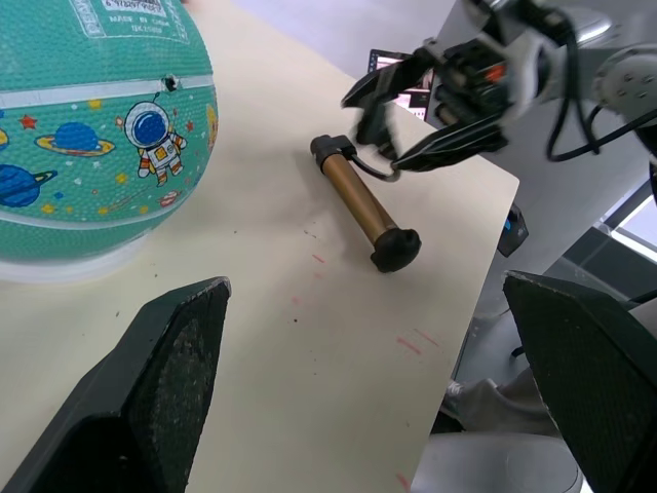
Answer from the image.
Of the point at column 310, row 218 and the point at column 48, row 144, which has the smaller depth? the point at column 48, row 144
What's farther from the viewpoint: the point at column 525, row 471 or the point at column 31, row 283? the point at column 525, row 471
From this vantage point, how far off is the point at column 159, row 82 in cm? 17.5 centimetres
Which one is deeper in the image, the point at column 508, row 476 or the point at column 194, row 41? the point at column 508, row 476
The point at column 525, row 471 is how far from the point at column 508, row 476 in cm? 1.5 centimetres
